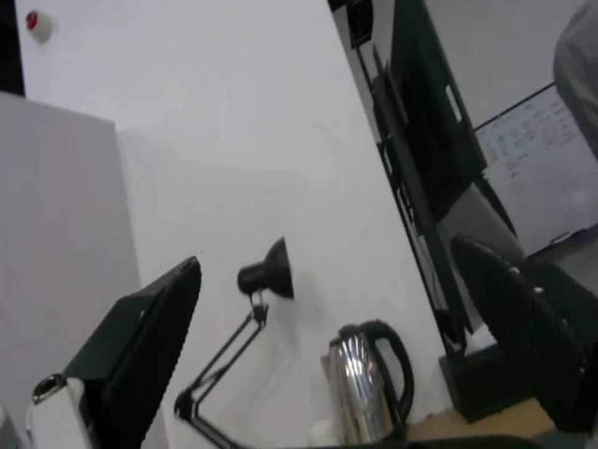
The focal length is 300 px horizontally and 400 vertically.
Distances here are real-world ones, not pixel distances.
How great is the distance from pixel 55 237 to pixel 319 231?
75.7cm

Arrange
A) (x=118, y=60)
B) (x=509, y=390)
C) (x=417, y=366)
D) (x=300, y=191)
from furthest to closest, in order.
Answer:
1. (x=118, y=60)
2. (x=300, y=191)
3. (x=417, y=366)
4. (x=509, y=390)

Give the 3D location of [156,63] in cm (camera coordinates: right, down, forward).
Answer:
(-53.5, -46.5, 113.6)

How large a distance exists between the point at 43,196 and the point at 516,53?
3.319 meters

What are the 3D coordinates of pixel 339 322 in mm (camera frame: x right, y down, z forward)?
(120, 205, 868)

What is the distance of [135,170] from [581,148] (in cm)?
314.6

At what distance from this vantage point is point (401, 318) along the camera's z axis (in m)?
0.828

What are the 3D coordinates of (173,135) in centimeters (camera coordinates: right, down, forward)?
(-44.7, -24.7, 108.2)

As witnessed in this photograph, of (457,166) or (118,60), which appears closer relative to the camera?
(457,166)

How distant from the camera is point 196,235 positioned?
3.336 ft

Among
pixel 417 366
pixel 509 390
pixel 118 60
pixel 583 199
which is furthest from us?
pixel 583 199

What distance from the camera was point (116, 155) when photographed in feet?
3.636

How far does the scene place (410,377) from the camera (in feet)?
2.470

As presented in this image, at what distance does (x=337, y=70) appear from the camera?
3.142 feet

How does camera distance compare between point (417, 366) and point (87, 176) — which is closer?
point (417, 366)

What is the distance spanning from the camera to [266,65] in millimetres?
1019

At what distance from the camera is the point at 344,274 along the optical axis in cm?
88.0

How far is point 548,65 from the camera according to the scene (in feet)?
8.247

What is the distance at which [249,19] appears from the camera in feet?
3.456

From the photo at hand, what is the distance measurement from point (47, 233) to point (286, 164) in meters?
0.697

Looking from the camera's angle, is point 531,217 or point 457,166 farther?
point 531,217

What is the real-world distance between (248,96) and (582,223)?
2752 millimetres

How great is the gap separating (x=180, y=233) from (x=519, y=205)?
8.696ft
